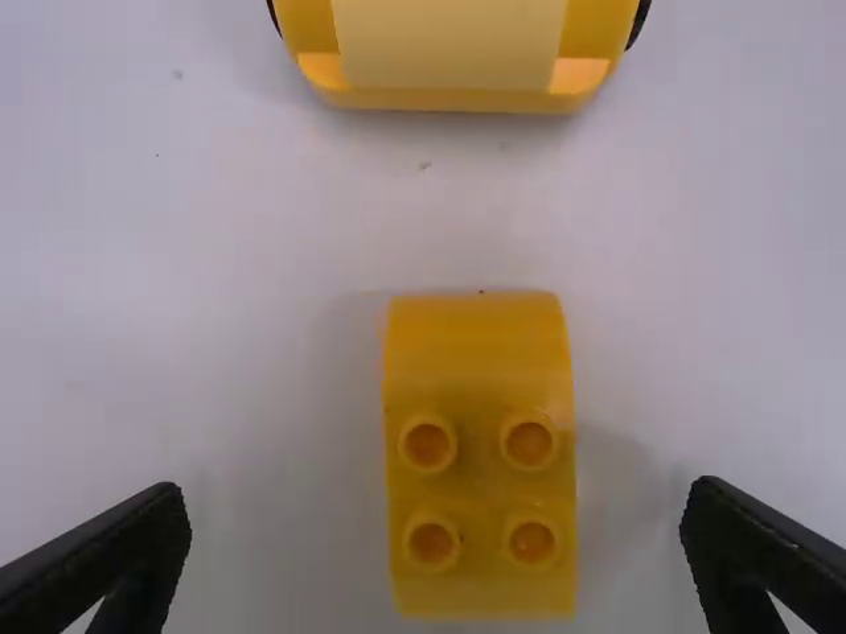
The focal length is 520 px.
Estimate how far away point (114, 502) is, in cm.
11.2
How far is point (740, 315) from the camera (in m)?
0.102
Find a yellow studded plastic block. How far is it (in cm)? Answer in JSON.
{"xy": [477, 388], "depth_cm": 8.3}
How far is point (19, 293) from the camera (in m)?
0.111
